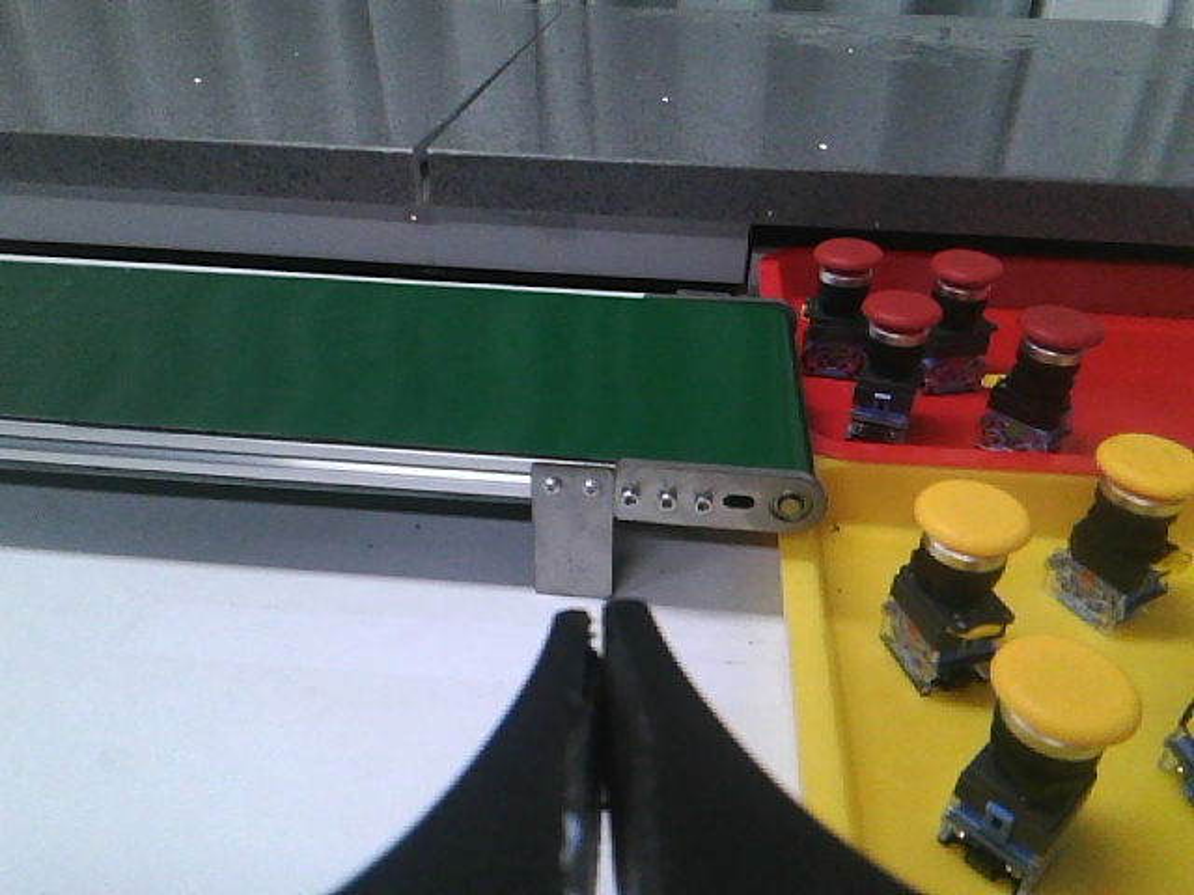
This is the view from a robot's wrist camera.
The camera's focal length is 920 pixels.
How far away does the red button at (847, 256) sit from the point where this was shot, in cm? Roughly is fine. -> Around 51 cm.
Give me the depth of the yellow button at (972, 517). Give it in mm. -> The camera is 314 mm from the yellow button at (972, 517).
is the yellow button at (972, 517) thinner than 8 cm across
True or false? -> true
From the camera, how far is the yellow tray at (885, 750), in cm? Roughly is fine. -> Maybe 32 cm.
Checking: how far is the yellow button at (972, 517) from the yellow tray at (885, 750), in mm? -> It comes to 88 mm.
